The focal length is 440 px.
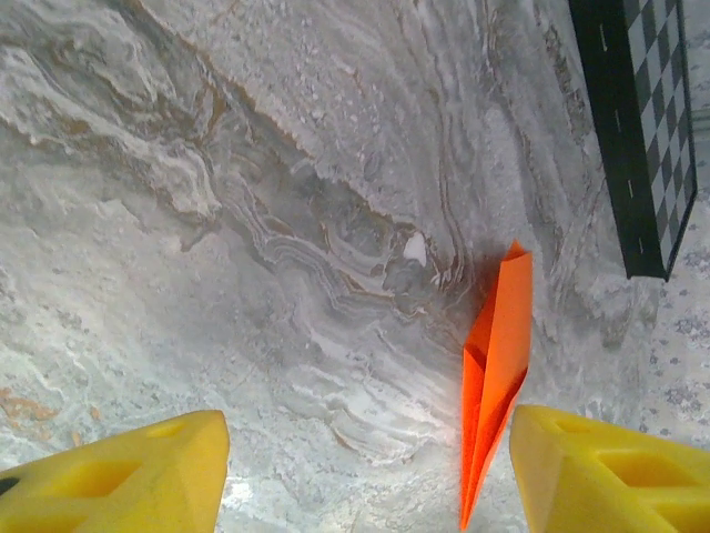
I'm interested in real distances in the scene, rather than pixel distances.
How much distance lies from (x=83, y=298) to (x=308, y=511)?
0.482ft

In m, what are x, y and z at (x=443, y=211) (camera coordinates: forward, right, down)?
(0.270, 0.051, -0.034)

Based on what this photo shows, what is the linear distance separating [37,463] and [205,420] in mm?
26

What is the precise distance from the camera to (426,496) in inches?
11.03

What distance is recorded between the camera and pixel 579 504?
65 millimetres

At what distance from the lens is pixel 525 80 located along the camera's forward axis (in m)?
0.33

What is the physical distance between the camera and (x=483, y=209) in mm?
301

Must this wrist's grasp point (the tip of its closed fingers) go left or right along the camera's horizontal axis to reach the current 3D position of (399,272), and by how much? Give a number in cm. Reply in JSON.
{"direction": "right", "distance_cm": 2.1}

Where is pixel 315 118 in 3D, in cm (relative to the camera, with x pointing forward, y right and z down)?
(19.9, -2.1, -6.8)

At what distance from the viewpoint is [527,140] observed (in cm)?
33.9

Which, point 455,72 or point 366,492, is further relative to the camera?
point 455,72

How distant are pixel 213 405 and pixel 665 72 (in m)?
0.53

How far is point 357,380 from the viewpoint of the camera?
22.9cm

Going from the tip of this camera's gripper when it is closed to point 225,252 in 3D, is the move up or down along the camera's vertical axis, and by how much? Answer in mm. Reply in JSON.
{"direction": "up", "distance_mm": 41}

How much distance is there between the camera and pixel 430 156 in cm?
25.8

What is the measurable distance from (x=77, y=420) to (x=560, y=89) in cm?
40.8

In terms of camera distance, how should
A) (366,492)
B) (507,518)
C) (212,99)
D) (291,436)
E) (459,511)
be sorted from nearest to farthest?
(212,99), (291,436), (366,492), (459,511), (507,518)

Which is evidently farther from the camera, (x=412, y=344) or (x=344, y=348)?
(x=412, y=344)

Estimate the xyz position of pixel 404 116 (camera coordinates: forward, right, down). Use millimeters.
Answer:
(240, 24, -83)

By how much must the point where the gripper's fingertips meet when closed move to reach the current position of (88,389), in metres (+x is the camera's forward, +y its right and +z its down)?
(0.051, -0.092, 0.006)

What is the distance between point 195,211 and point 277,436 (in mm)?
106

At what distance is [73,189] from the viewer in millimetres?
137

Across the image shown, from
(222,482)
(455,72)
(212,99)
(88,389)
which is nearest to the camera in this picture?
(222,482)

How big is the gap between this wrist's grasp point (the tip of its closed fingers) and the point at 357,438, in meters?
0.15

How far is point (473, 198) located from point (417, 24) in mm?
111

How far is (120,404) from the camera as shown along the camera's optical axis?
151mm

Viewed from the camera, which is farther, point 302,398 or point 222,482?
point 302,398
